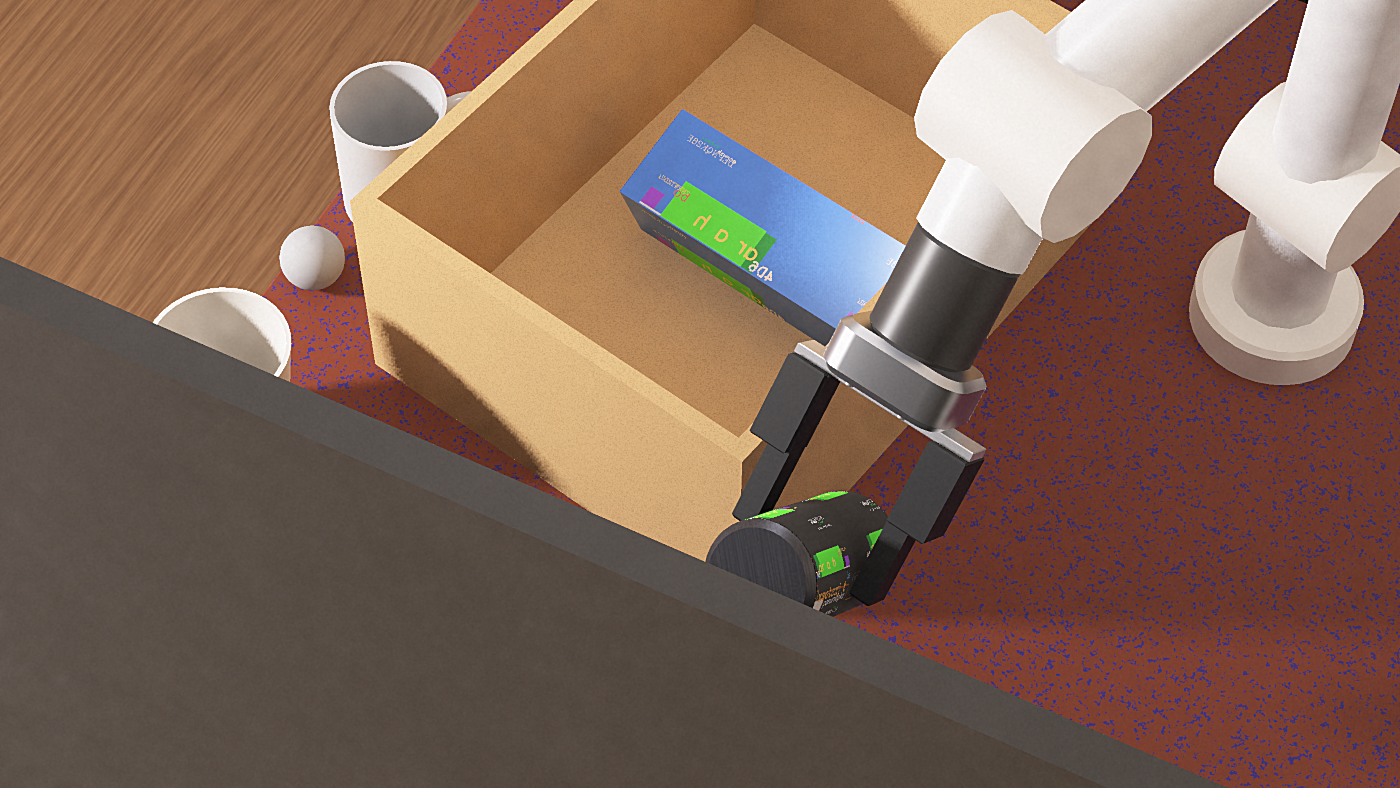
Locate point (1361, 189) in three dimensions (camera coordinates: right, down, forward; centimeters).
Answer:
(39.5, -12.2, 164.2)

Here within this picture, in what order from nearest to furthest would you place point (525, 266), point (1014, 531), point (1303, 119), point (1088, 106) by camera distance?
point (1088, 106) < point (1303, 119) < point (1014, 531) < point (525, 266)

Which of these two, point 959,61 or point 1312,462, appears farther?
point 1312,462

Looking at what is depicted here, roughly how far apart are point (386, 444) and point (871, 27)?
0.86m

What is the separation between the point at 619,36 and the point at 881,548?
48.0 cm

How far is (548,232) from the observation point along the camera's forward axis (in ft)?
6.08

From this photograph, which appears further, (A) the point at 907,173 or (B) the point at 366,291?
(A) the point at 907,173

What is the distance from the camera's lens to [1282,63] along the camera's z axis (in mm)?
1949

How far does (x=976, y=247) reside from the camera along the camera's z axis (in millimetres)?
1413

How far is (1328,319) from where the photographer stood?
5.831 feet

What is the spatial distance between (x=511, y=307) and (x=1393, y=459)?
0.58m

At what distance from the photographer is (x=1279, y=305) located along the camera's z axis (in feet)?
5.76

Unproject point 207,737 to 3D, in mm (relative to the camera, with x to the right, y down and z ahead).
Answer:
(-252, 176, 1408)

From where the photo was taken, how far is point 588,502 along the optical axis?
1723 millimetres

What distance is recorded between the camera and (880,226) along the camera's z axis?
1859 mm

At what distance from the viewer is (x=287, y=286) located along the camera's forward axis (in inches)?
72.07

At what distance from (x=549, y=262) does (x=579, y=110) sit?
0.10 metres
